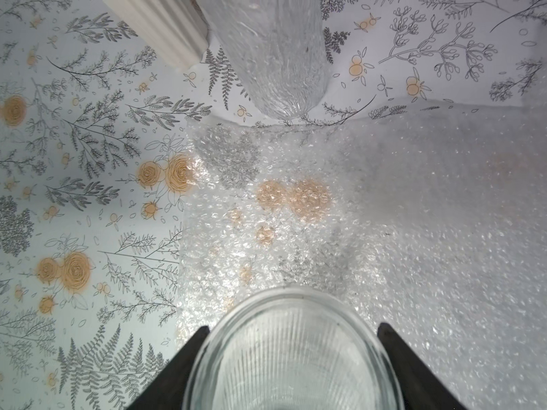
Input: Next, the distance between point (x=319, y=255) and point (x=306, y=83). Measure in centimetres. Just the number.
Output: 14.7
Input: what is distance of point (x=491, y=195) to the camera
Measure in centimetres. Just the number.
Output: 18.3
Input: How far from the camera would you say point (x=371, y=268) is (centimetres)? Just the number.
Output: 20.9
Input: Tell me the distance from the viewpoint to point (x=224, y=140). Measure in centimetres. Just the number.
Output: 25.4
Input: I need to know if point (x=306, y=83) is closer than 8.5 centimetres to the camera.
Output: no
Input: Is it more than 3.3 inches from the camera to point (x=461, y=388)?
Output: yes
